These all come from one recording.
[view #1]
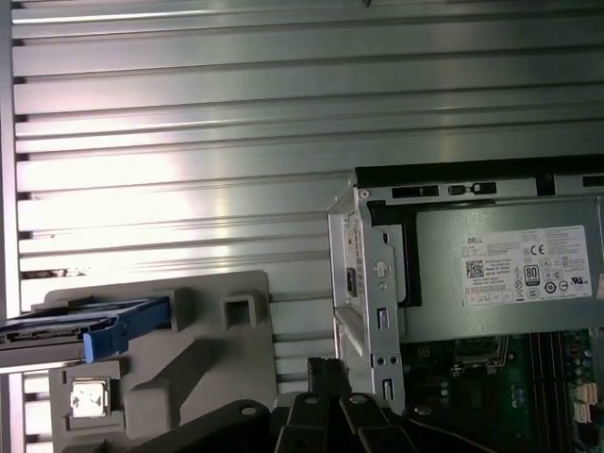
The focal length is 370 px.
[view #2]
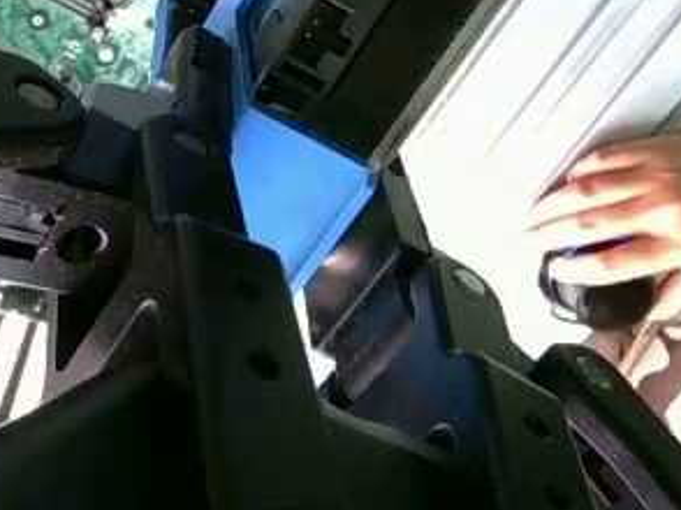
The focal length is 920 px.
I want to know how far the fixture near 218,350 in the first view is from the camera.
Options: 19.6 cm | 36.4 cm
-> 36.4 cm
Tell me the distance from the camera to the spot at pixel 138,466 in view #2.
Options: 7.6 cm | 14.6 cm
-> 7.6 cm
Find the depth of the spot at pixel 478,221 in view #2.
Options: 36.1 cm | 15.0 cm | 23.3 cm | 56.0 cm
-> 56.0 cm
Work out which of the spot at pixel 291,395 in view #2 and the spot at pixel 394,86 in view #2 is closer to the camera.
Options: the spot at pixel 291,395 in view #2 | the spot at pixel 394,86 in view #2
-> the spot at pixel 291,395 in view #2
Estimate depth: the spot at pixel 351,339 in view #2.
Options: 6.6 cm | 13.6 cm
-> 13.6 cm
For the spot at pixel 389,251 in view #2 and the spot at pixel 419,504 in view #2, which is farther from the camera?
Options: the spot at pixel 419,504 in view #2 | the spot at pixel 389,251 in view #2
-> the spot at pixel 389,251 in view #2
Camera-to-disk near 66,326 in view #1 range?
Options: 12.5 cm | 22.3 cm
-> 22.3 cm
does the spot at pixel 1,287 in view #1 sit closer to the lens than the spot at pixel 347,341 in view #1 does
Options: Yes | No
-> No
